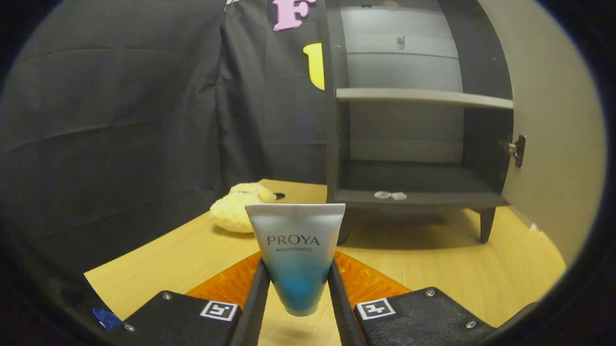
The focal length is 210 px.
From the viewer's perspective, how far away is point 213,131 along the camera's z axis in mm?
934

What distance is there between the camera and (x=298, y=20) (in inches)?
30.59

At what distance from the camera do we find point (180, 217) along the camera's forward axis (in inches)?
32.00

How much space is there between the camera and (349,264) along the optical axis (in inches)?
4.85

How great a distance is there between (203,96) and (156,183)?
507 millimetres

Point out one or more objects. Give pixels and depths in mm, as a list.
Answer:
- dark grey wooden cabinet (418, 70): 459 mm
- pale yellow plush toy (235, 211): 441 mm
- white-to-blue plastic cosmetic tube (296, 257): 109 mm
- pale shelf (425, 96): 276 mm
- light wooden table (431, 264): 310 mm
- orange ribbed mat (356, 280): 101 mm

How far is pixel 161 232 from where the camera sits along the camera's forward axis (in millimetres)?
724

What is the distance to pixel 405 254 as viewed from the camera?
0.356 meters

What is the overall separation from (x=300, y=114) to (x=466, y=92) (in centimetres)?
67.1

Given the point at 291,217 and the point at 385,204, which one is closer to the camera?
the point at 291,217

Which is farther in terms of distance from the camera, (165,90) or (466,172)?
(165,90)

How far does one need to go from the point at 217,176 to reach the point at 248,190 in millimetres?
569

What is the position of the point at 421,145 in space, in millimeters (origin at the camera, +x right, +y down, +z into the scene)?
(320, -86, 527)

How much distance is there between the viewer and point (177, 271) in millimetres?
306

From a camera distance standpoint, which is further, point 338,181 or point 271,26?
point 271,26

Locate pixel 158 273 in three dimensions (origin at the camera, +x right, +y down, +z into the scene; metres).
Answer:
(-0.286, 0.229, 0.287)

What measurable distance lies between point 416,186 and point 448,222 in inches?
7.30

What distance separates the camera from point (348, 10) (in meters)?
0.446
